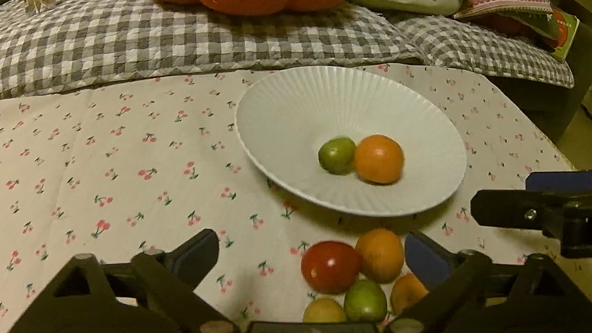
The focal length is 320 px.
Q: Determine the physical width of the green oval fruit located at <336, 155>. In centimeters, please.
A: Just about 3.0 centimeters.
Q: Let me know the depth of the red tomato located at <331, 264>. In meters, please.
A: The red tomato located at <331, 264> sits about 0.190 meters away.
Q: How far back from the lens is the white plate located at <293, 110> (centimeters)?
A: 31.8 centimeters or so.
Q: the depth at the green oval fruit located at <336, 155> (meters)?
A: I'd say 0.273 meters.
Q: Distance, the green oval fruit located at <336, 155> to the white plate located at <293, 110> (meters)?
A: About 0.075 meters apart.
